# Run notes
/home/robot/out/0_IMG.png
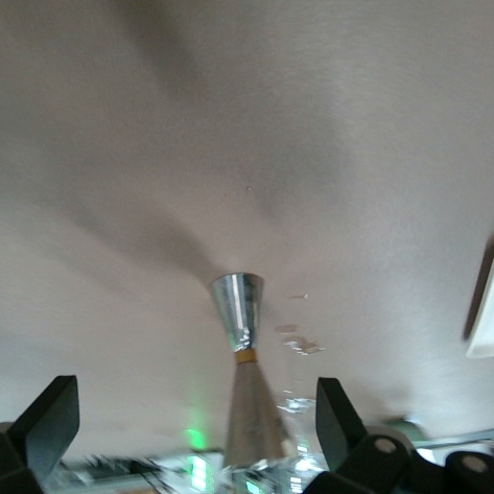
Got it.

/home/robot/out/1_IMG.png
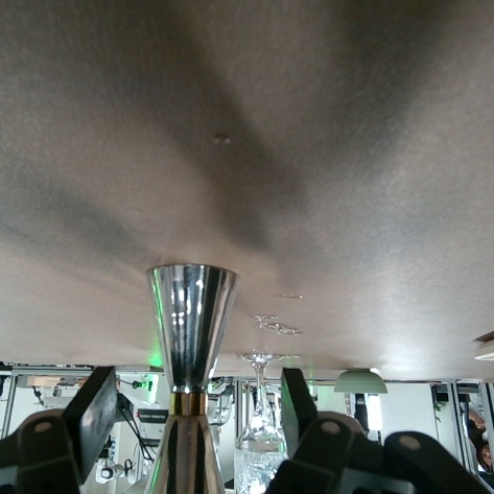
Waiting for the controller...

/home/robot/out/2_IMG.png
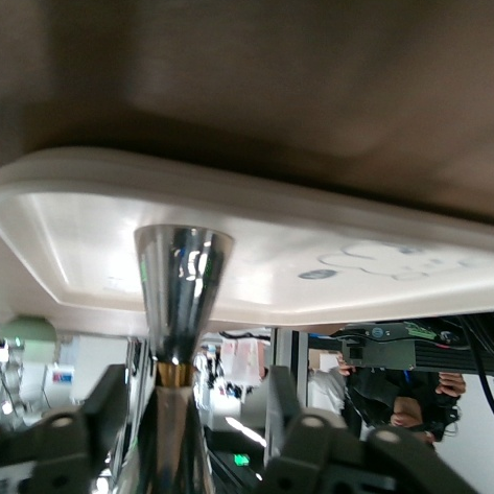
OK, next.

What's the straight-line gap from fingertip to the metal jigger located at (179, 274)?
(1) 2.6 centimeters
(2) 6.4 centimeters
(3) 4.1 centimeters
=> 2
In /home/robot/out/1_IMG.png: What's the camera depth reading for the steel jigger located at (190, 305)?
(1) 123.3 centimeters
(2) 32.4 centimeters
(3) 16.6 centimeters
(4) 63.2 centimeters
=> 3
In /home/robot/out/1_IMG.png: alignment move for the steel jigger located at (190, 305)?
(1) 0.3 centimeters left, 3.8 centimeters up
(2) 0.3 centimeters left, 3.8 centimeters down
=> 1
